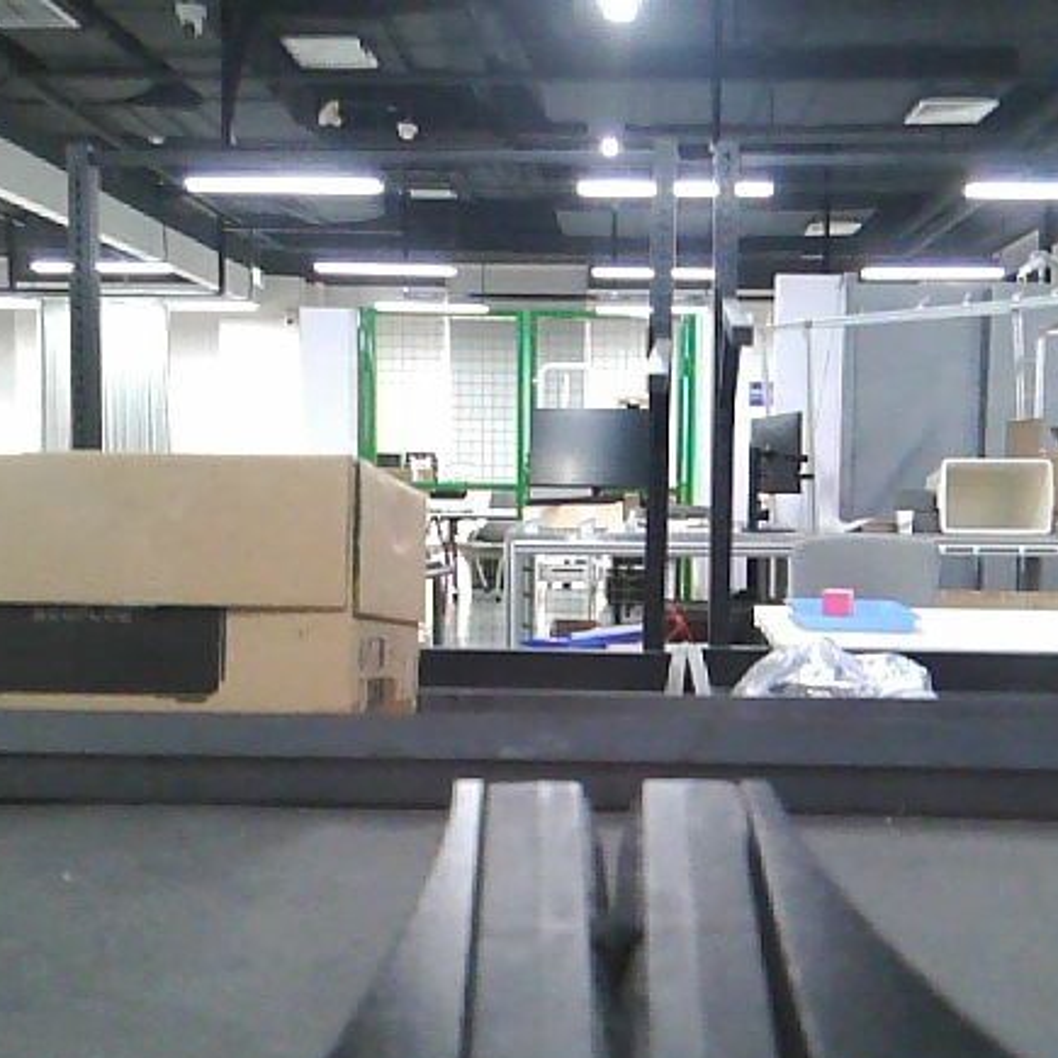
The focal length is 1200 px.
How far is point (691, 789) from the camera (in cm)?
11.1
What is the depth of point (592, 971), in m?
0.088
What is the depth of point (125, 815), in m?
0.934
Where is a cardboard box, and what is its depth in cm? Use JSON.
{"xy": [35, 582], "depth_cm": 99.1}
